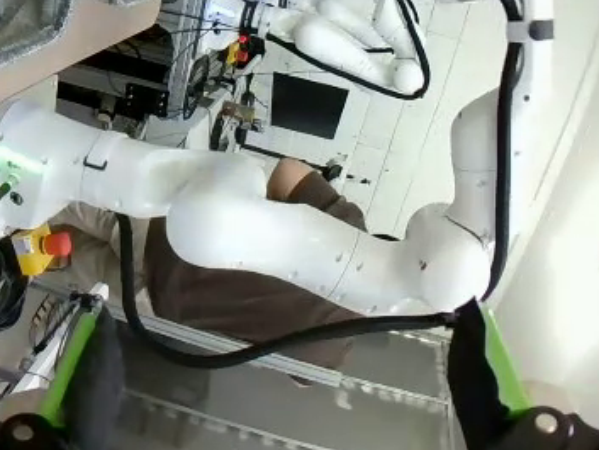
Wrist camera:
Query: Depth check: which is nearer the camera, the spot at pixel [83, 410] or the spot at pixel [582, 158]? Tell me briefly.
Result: The spot at pixel [83, 410] is closer.
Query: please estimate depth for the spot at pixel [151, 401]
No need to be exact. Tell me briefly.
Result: It's roughly 3.2 meters from the lens.
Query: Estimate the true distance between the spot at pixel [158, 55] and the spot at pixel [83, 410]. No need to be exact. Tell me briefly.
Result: ~2.0 meters
